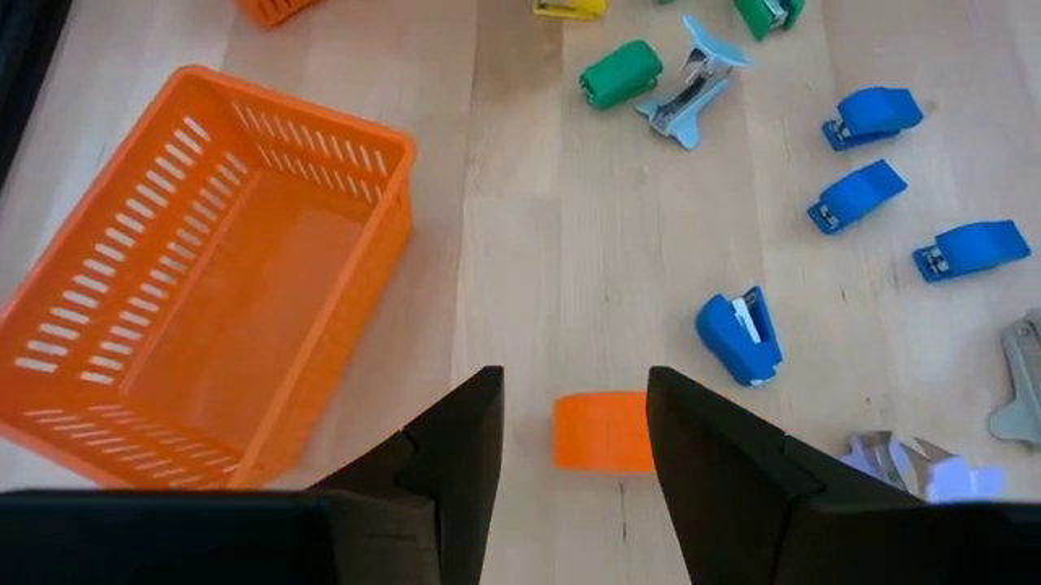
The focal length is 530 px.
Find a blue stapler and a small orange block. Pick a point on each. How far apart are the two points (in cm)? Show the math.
Blue stapler: at (732, 324), depth ≈ 21.5 cm
Small orange block: at (602, 439), depth ≈ 16.4 cm
Difference in the image plane ≈ 7.0 cm
Depth difference = 21.5 - 16.4 = 5.1 cm
Distance = sqrt(difference in the image plane^2 + depth difference^2) = sqrt(7.0^2 + 5.1^2) = 8.7 cm
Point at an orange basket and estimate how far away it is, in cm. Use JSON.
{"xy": [189, 309], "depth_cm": 24.3}
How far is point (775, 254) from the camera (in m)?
0.242
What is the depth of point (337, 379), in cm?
23.0
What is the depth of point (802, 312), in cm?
23.3
